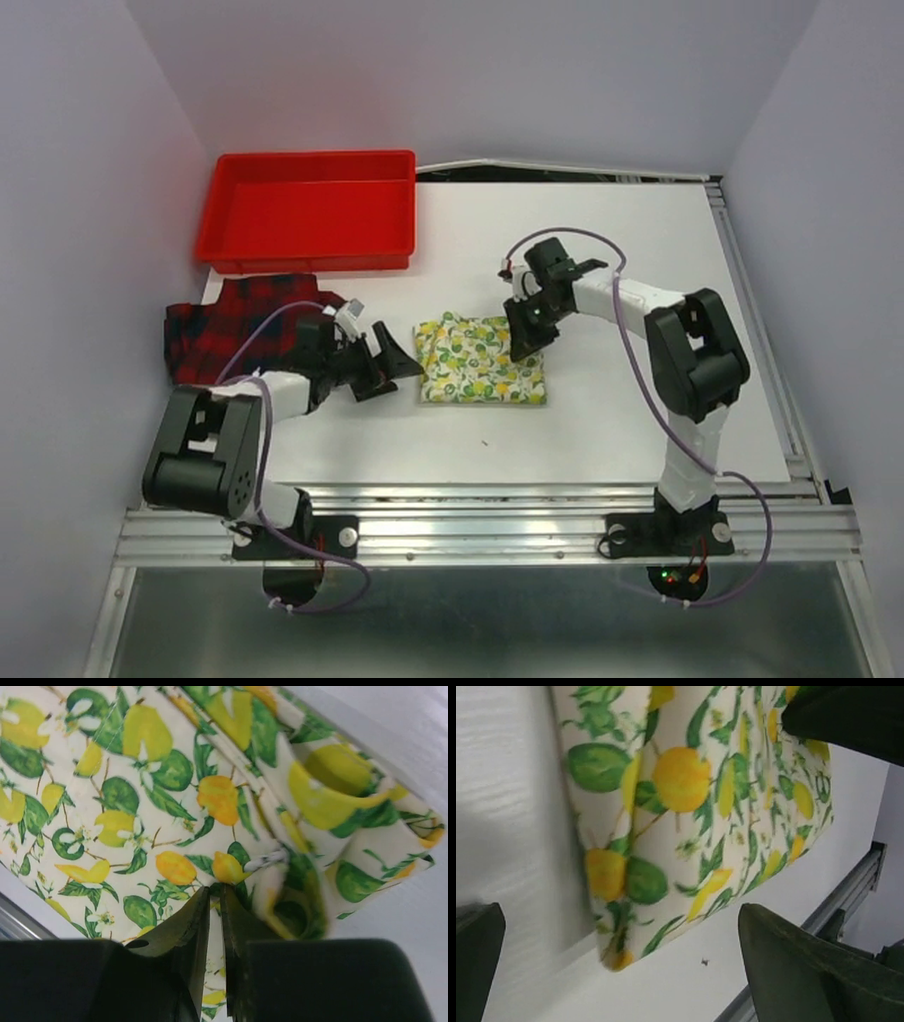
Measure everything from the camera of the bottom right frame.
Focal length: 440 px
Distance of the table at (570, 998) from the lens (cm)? Roughly 19.0 centimeters.
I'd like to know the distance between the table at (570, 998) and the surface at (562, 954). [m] Just about 0.026 meters.
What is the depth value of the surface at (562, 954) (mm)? Close to 178 millimeters.
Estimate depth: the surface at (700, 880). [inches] About 7.1 inches.
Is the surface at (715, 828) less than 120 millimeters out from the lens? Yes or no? No
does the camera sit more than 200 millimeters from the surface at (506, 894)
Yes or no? No
